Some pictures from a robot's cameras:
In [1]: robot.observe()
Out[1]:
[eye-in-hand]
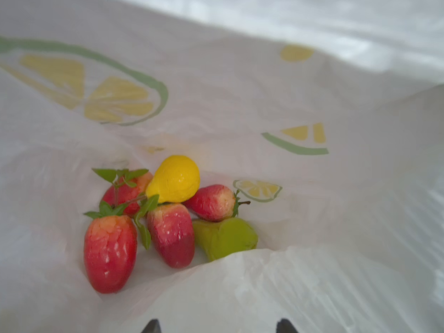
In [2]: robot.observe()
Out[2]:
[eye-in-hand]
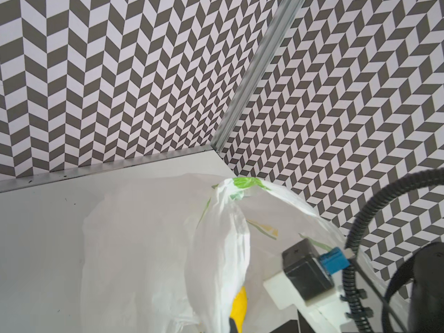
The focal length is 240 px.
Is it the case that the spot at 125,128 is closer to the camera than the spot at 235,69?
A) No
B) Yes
B) Yes
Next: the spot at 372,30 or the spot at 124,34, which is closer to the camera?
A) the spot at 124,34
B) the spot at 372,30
A) the spot at 124,34
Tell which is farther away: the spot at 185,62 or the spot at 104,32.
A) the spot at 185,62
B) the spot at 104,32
A) the spot at 185,62
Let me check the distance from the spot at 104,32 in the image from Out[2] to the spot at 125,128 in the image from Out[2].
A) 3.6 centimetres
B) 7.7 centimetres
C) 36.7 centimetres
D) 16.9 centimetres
D) 16.9 centimetres
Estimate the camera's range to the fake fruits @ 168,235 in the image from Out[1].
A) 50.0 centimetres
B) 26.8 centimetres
B) 26.8 centimetres
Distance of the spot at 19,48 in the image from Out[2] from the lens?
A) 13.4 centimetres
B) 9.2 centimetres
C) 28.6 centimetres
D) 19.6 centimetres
C) 28.6 centimetres
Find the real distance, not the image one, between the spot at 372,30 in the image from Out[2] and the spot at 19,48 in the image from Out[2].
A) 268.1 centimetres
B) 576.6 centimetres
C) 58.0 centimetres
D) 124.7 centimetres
C) 58.0 centimetres
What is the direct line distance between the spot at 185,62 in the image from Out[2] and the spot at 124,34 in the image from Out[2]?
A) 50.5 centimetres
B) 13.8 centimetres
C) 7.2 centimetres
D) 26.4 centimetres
B) 13.8 centimetres
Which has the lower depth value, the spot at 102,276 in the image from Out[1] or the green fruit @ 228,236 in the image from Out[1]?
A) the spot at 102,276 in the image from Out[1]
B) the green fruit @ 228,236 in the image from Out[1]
A) the spot at 102,276 in the image from Out[1]
